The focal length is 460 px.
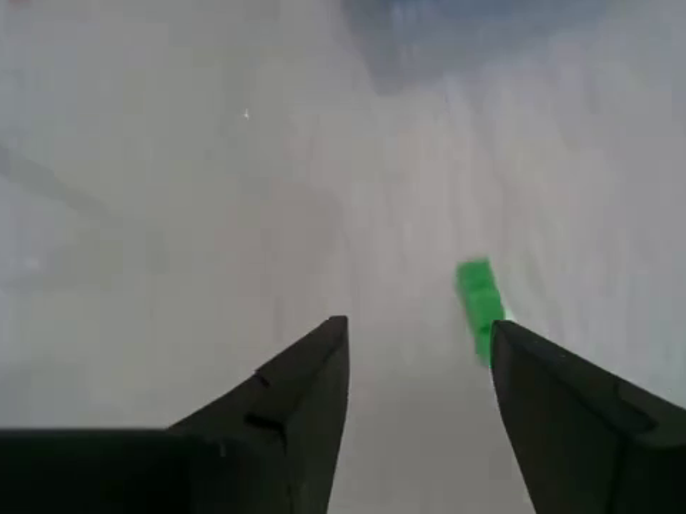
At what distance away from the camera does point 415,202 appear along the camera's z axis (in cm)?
17.4

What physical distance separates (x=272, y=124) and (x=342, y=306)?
85 millimetres

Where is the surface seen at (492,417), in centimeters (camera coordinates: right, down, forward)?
(4.9, 5.3, 14.7)

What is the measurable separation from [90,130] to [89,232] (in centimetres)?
5.1

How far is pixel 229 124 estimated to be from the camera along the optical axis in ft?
0.670

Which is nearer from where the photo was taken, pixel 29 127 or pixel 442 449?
pixel 442 449

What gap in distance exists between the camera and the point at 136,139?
8.43 inches

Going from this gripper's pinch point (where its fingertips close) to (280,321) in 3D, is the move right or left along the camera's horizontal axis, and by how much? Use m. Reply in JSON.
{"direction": "left", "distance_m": 0.042}

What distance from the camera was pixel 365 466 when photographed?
0.153 m

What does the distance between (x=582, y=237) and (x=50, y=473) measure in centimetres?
16.1

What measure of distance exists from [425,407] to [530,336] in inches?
2.84

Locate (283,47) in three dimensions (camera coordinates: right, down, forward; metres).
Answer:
(-0.026, -0.093, 0.209)

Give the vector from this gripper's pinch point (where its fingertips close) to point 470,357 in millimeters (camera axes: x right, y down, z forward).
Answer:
(24, 15, 46)

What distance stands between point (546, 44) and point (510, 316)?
0.363 feet

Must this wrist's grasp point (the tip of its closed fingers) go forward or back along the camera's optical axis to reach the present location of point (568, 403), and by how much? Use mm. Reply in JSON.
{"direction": "back", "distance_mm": 41}

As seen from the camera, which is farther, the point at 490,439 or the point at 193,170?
the point at 193,170

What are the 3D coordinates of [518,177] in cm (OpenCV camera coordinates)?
(6.5, -2.9, 16.7)

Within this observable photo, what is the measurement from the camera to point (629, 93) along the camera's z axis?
0.541 feet

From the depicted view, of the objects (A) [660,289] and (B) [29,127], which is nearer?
(A) [660,289]

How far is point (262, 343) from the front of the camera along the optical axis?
174 mm

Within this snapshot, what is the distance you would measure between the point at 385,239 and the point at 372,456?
0.076 m

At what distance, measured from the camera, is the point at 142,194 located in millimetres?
205

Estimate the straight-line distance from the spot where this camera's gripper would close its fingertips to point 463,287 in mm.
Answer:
59

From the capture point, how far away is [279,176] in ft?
0.627

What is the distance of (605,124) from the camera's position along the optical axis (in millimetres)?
164
